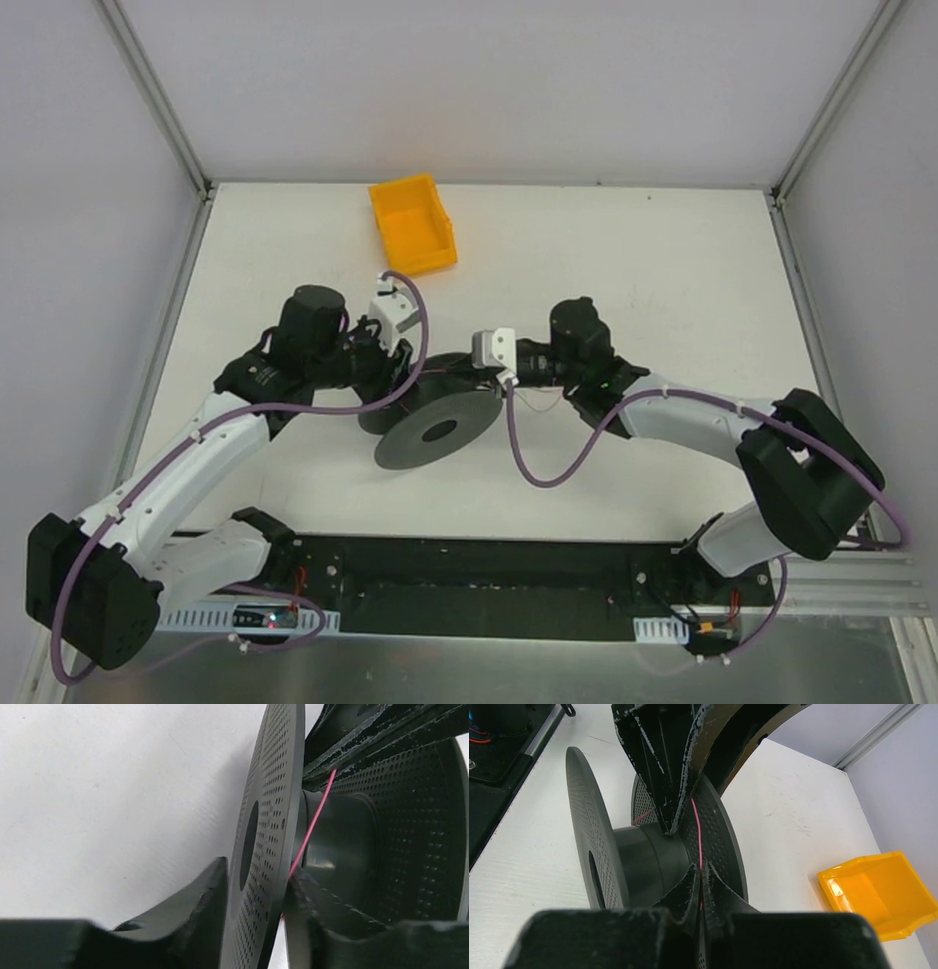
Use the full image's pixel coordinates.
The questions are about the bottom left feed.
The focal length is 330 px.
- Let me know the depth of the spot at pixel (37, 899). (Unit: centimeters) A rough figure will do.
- Approx. 28 cm.
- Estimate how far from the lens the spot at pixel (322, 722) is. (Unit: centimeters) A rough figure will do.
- Approx. 13 cm.
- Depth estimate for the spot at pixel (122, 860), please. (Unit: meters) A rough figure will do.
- Approx. 0.28 m.
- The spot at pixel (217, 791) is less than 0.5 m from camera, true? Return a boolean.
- True
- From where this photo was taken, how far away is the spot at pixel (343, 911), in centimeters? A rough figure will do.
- Approx. 8 cm.
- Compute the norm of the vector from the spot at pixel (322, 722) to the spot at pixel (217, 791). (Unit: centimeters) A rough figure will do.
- Approx. 17 cm.
